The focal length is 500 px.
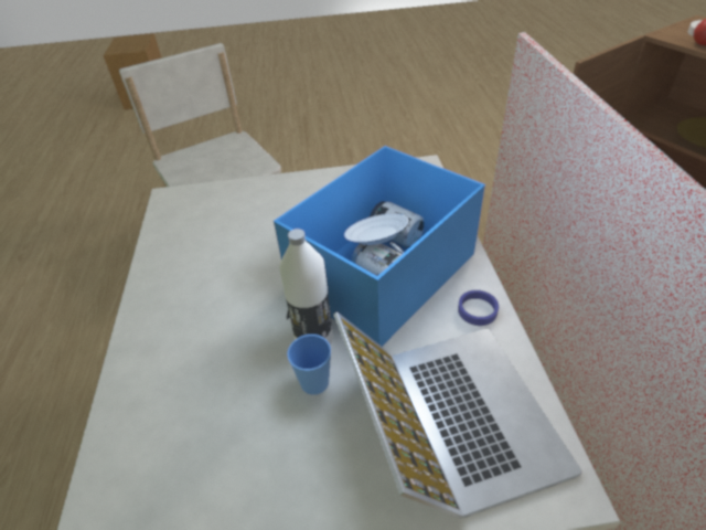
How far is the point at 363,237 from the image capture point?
3.993 feet

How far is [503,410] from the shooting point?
3.178 feet

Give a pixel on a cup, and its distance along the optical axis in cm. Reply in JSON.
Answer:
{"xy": [311, 357], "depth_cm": 104.3}

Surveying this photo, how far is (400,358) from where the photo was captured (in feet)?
3.51

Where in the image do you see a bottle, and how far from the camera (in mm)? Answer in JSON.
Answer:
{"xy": [306, 288], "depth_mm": 962}

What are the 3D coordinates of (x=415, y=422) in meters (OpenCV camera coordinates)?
(0.116, 0.292, 0.920)

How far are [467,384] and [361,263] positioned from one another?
1.221 feet

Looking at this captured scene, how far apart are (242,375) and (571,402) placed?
3.100ft

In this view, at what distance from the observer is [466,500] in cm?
84.9

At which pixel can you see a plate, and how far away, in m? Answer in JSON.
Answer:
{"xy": [376, 229], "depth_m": 1.248}

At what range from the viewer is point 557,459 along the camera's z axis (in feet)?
2.93

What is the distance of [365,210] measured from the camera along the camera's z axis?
1366 mm

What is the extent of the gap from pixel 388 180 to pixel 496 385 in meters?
0.63

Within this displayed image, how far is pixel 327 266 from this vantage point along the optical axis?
3.465 ft

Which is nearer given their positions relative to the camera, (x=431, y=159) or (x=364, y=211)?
(x=364, y=211)

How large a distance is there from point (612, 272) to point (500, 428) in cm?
47.3

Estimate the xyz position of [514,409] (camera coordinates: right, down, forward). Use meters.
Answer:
(0.316, 0.281, 0.969)

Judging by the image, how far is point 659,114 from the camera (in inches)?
74.23

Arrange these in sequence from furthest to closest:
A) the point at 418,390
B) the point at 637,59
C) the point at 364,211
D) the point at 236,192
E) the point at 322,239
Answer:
the point at 637,59 > the point at 236,192 > the point at 364,211 > the point at 322,239 > the point at 418,390

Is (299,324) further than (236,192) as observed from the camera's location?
No
